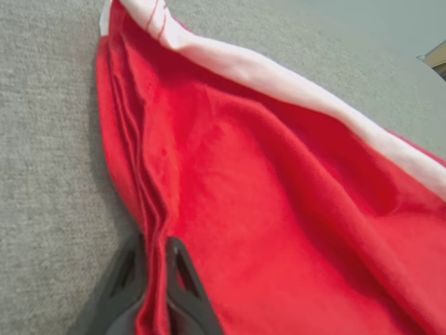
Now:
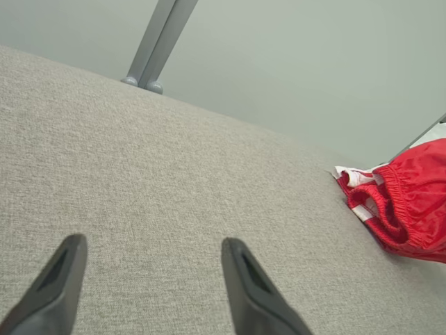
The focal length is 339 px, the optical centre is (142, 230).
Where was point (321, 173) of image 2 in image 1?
[396, 89]
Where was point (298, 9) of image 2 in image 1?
out of view
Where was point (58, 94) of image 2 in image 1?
out of view
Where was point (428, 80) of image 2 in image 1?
out of view
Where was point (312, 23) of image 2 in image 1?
out of view
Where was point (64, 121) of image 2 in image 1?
out of view
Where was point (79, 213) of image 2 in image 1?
out of view
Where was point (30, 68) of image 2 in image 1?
out of view
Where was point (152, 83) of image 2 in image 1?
out of view
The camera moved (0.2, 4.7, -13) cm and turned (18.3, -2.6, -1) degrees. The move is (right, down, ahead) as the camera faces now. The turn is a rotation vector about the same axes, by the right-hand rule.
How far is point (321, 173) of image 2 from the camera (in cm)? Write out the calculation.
In image 1: (396, 89)
Lens distortion: too large to triangulate
Estimated depth ≈ 41.3 cm
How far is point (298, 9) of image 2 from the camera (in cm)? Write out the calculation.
In image 1: out of view, so can't triangulate
Estimated depth ≈ 60.1 cm
